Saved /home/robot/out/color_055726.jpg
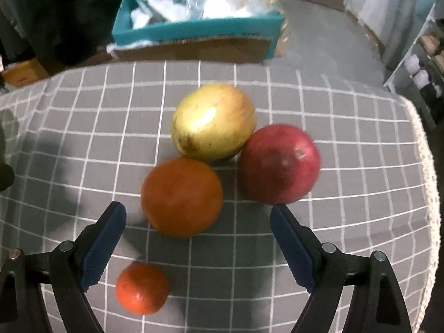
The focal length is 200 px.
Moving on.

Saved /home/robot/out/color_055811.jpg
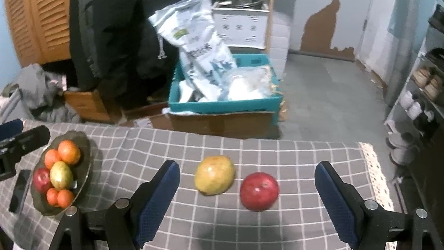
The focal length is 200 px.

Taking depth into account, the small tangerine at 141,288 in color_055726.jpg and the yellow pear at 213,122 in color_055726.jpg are fourteen centimetres apart.
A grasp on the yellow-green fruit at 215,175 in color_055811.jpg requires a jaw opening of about eight centimetres.
